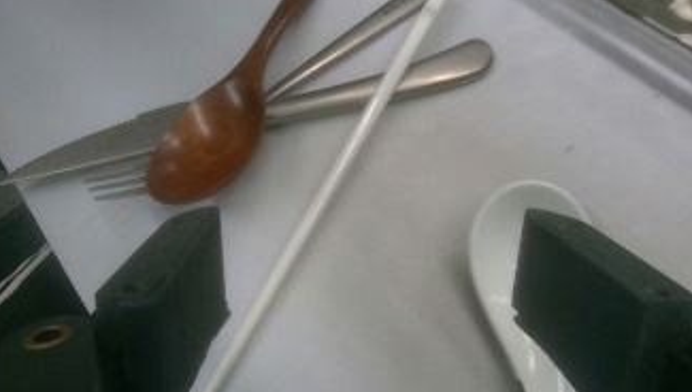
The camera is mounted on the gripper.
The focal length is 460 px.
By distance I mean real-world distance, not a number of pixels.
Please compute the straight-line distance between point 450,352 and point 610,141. 10.8 centimetres
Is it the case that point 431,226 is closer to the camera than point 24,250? Yes
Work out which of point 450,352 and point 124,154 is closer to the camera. Point 450,352
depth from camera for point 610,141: 19.3 centimetres
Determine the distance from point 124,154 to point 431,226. 14.1 centimetres
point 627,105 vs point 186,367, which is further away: Point 627,105
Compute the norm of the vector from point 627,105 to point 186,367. 20.0 centimetres
